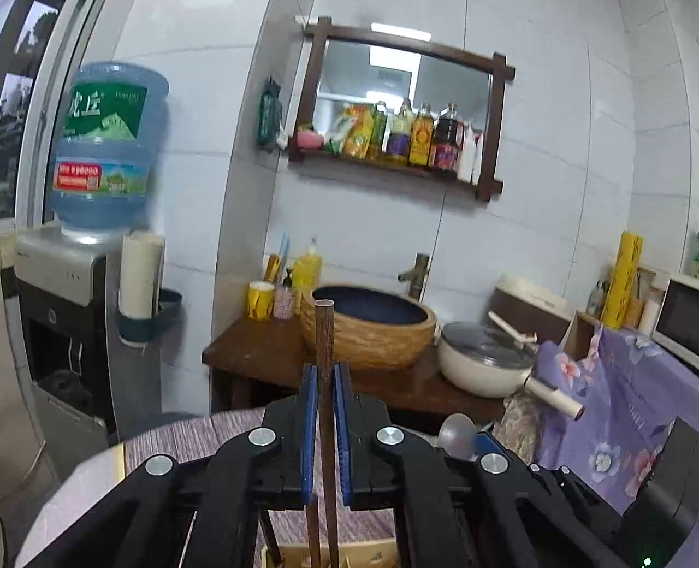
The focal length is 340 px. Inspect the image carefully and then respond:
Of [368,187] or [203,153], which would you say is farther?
[368,187]

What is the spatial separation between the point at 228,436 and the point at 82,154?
0.632 metres

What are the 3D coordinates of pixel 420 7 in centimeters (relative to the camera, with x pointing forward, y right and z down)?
(94.4, 29.7, -106.2)

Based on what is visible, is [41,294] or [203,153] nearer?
[41,294]

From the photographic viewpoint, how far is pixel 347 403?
0.309 ft

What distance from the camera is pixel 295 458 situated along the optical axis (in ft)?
0.240

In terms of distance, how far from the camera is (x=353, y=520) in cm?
38.1

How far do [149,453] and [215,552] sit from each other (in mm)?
496

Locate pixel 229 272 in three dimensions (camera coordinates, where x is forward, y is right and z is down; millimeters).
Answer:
(879, -328, -33)

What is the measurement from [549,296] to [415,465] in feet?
3.646

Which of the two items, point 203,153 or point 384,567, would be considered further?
point 203,153

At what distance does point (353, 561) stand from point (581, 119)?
5.023 ft

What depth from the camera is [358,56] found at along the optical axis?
1006mm

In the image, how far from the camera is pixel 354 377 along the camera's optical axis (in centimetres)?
79.9

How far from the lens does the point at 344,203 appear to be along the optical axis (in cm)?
112.8

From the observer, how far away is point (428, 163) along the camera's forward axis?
995mm

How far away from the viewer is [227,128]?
70.4cm
